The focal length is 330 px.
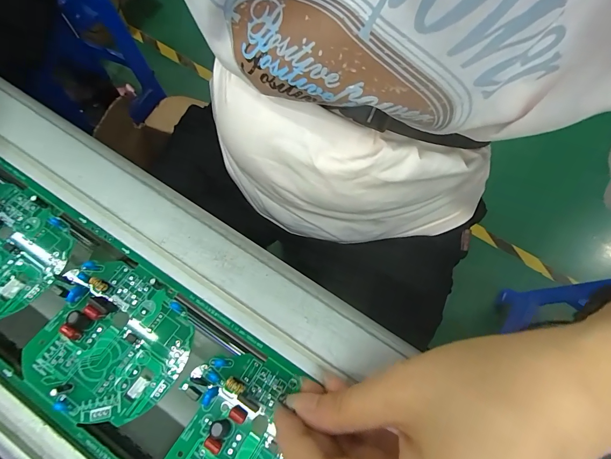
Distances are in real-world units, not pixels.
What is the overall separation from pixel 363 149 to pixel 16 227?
10.01 inches

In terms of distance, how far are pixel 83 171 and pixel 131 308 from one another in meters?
0.105

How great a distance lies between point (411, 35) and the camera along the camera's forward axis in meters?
0.148

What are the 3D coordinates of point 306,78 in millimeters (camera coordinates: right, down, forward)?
(0, -93, 202)

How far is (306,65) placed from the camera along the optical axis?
19.6cm

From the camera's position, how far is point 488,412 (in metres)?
0.115

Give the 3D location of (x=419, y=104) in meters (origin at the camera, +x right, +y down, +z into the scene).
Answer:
(0.063, -0.068, 0.179)

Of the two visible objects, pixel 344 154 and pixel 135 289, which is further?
pixel 344 154

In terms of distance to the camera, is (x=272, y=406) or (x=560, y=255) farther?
(x=560, y=255)

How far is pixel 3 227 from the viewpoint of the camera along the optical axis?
0.717 ft

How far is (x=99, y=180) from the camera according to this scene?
227 millimetres

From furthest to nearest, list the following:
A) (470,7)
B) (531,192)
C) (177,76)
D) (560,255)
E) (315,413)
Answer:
(177,76) → (560,255) → (531,192) → (315,413) → (470,7)

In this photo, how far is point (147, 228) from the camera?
8.50 inches

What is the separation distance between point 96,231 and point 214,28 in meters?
0.167

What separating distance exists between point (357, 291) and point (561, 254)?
781 mm

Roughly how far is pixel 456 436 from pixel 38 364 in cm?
22.0

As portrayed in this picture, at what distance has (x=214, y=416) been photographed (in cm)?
18.7

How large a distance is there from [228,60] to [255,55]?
41 millimetres

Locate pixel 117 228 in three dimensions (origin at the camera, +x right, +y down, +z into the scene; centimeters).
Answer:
(-12.7, -0.1, 22.1)

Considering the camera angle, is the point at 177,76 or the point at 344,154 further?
the point at 177,76

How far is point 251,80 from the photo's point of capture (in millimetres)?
244

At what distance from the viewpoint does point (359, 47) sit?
0.166m

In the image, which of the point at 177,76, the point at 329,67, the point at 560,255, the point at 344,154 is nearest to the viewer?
the point at 329,67
